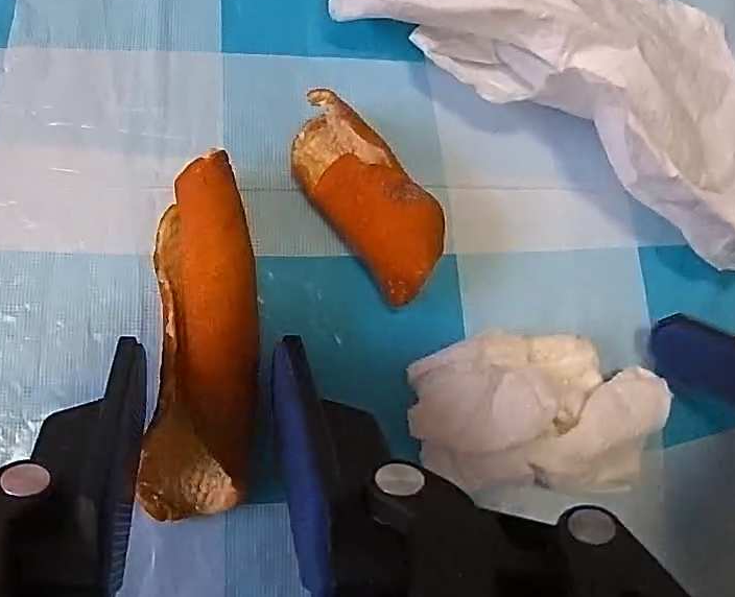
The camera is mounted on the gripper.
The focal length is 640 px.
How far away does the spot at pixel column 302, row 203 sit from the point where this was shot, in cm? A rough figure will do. 15 cm.
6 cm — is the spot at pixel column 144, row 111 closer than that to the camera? No.
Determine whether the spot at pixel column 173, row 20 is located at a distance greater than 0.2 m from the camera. No.
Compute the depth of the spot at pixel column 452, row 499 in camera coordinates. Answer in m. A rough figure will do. 0.08 m.
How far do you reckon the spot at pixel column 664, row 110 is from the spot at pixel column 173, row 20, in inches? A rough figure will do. 5 in.
